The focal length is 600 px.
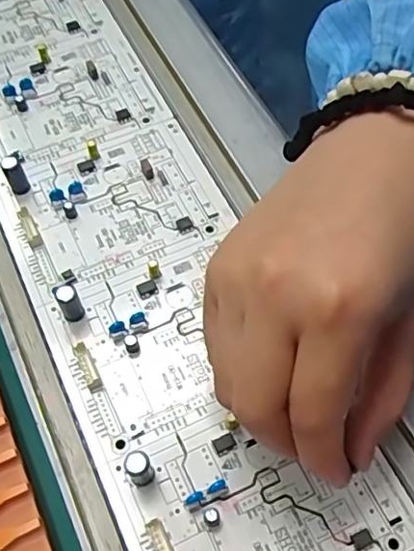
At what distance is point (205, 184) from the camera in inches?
12.85

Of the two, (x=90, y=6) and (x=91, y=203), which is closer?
(x=91, y=203)

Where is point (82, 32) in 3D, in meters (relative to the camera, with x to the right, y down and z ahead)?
(-0.079, -0.154, 0.388)

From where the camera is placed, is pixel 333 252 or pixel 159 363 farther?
pixel 159 363

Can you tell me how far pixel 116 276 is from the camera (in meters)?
0.298

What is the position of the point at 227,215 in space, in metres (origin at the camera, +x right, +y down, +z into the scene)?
(0.011, -0.031, 0.316)

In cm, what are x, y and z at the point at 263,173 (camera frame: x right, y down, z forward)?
(2.9, -5.3, 31.6)

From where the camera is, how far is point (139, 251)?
30.5 centimetres

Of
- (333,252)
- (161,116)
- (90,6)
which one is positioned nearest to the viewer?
(333,252)

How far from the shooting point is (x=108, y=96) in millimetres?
362

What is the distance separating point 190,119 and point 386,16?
123mm

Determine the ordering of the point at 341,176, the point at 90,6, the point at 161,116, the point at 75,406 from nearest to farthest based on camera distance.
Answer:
the point at 341,176 → the point at 75,406 → the point at 161,116 → the point at 90,6

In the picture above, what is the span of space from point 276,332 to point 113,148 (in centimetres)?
19.3

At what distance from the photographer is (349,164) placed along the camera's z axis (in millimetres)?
212

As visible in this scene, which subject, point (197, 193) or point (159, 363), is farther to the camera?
point (197, 193)

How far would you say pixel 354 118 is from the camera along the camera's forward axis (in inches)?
9.09

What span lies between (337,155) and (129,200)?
134 millimetres

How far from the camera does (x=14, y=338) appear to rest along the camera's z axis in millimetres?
271

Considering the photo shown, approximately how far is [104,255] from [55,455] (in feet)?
0.347

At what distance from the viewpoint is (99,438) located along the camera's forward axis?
257 millimetres

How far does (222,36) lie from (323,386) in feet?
2.107

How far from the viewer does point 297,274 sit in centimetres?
18.3
